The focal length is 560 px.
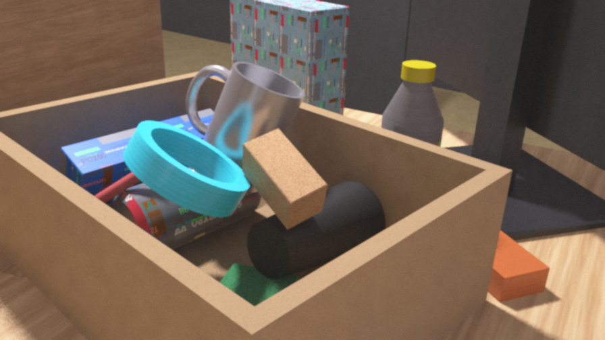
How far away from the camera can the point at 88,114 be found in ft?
1.832

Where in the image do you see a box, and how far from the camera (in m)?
(283, 178), 0.417 m

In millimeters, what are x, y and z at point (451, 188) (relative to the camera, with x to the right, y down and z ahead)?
(119, 15, 451)

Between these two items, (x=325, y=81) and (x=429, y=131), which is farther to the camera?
(x=325, y=81)

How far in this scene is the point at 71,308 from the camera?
1.387 ft

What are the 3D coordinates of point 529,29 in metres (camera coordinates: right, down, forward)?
(0.227, -0.140, 0.562)

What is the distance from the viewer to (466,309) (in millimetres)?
448

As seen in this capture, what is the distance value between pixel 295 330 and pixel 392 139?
24.0cm

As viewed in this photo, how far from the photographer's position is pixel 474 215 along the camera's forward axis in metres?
0.398

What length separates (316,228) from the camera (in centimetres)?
44.8

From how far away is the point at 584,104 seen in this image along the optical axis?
1.736ft

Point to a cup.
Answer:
(317,233)

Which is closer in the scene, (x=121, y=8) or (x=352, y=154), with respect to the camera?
(x=352, y=154)

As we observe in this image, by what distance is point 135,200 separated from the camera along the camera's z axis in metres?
0.477

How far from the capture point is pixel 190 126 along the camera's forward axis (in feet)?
1.861

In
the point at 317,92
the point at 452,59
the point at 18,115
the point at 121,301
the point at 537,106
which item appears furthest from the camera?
the point at 452,59

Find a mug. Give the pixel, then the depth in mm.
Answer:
(244, 106), 465 mm

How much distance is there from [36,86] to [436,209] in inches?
28.62

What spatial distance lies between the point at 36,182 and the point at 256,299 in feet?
0.584

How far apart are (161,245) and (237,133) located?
175 mm
